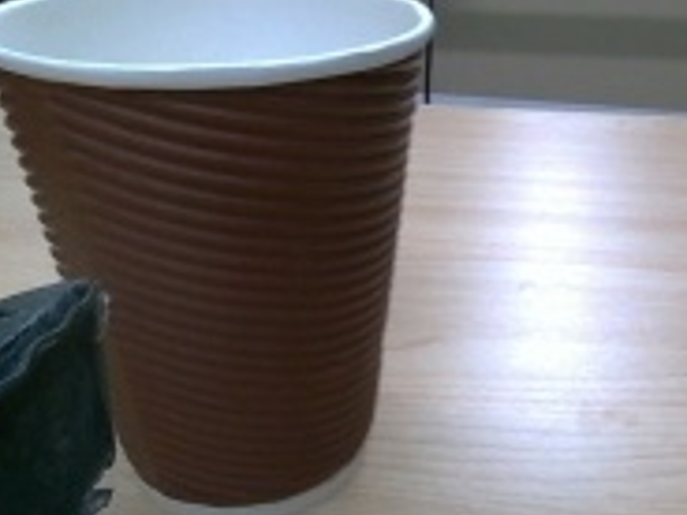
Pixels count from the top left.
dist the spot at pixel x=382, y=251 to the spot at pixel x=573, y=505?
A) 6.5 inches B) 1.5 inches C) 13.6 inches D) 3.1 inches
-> D)
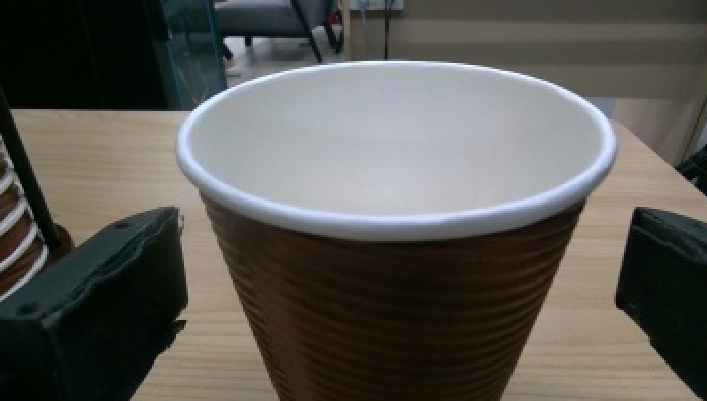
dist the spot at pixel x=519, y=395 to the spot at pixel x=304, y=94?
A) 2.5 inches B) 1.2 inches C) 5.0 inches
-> C)
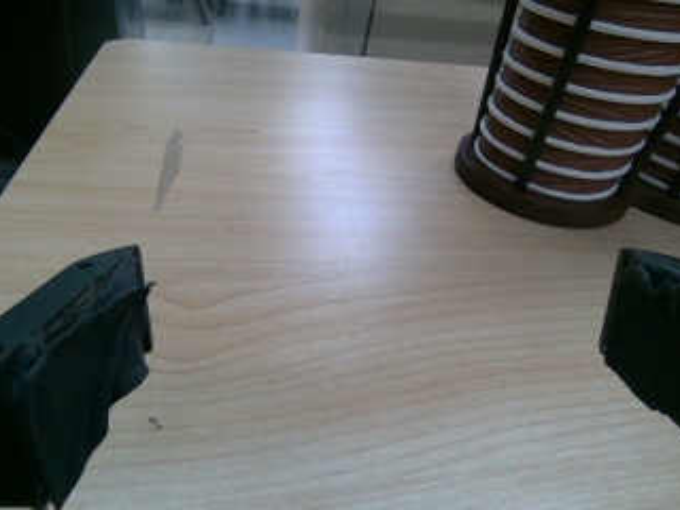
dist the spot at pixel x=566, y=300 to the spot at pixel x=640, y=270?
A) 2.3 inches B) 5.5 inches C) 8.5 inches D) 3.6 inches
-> B)
